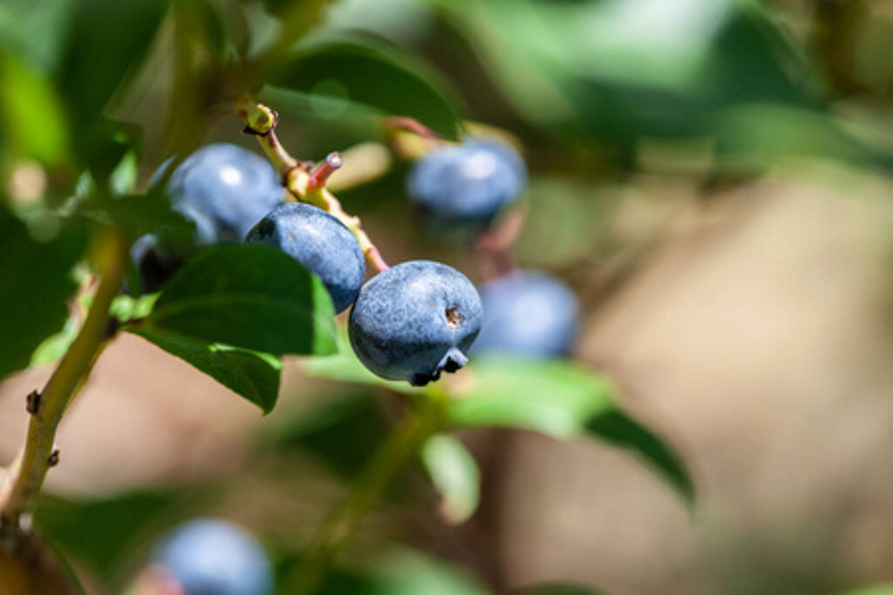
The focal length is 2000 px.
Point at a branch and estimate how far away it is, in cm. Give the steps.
Position in the image: (304, 177)
Endpoints: (239, 104), (385, 268)
Span in the image = √((385 - 239)² + (268 - 104)²) = 220 px
True span ≈ 2.2 cm
Depth = focal length · true span / span in the image = 2000 · 2.2 / 220 = 20.0 cm
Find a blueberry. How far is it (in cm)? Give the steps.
Position in the image: (415, 322)
Endpoints: (354, 350), (477, 292)
Span in the image = √((477 - 354)² + (350 - 292)²) = 136 px
True span ≈ 1.3 cm
Depth = focal length · true span / span in the image = 2000 · 1.3 / 136 = 19.1 cm
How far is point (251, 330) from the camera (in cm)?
19.2
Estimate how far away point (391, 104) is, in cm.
22.1
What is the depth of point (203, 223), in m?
0.21
